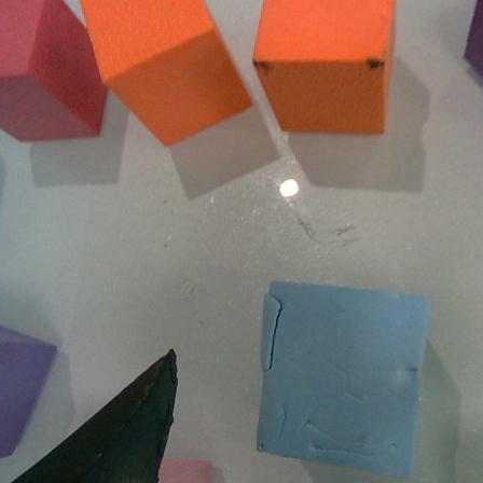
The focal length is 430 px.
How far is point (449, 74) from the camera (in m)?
0.238
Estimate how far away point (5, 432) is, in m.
0.218
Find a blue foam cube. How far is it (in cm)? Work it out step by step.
Location: (341, 347)
Endpoints: (331, 462), (348, 288)
Apparent span = √((348 - 331)² + (462 - 288)²) = 175 px
True span ≈ 5.7 cm
Depth = focal length × true span / apparent span = 430 × 5.7 / 175 = 14.0 cm
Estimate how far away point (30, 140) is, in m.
0.278
